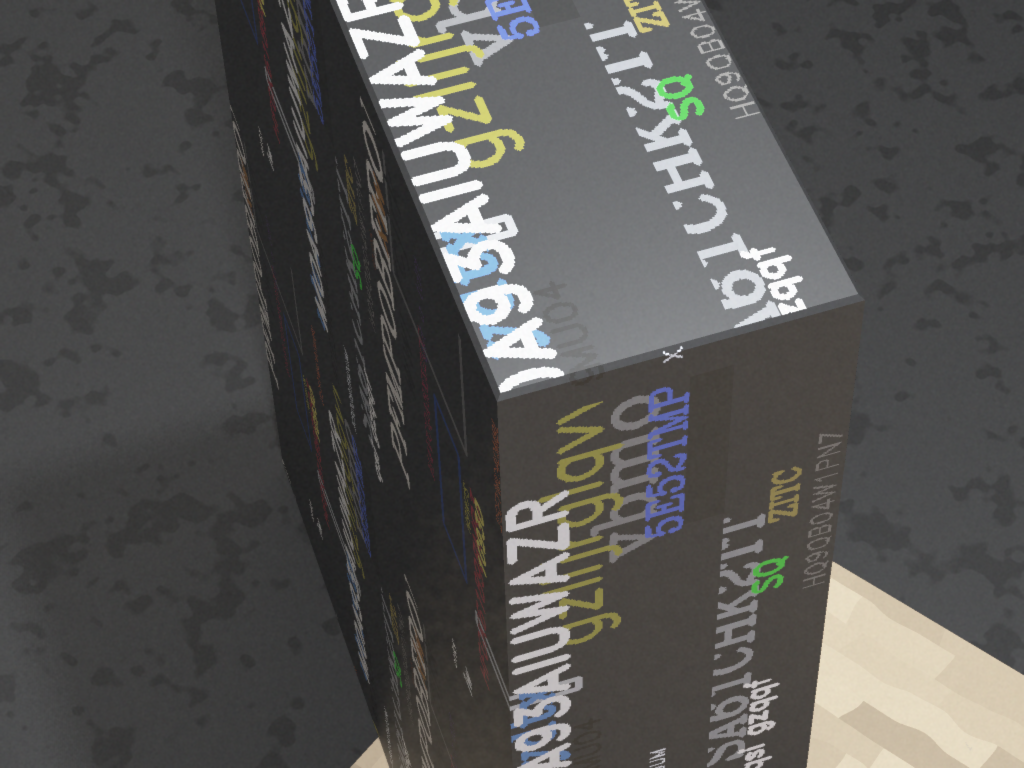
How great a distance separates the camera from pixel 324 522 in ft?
2.141

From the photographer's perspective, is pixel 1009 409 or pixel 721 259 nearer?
pixel 721 259

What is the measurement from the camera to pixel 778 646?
458mm

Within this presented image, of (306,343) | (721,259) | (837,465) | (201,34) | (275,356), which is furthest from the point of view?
(201,34)

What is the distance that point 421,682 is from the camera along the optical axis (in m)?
0.552

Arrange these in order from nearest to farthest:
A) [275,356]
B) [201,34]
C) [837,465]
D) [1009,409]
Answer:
[837,465] < [275,356] < [1009,409] < [201,34]

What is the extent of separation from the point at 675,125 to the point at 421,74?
40 millimetres

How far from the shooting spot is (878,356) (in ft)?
2.408

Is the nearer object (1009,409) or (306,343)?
(306,343)

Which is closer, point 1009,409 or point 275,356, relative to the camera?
point 275,356

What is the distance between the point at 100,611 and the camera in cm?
68.9

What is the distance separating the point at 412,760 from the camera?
0.606m

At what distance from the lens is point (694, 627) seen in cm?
44.5

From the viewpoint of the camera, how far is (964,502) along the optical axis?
0.704 metres

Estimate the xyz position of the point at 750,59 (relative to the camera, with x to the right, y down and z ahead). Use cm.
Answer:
(7.0, -9.5, 80.2)

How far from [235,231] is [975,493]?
217 mm

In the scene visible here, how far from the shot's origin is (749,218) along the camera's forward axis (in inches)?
15.74

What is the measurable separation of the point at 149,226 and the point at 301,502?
11.4cm

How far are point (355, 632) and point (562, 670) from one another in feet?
0.703

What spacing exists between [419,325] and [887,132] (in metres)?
0.379

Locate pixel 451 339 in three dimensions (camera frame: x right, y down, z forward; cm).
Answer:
(-0.9, -0.7, 40.4)

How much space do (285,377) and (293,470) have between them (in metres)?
0.048

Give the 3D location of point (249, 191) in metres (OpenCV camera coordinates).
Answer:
(-0.059, -0.043, 0.618)
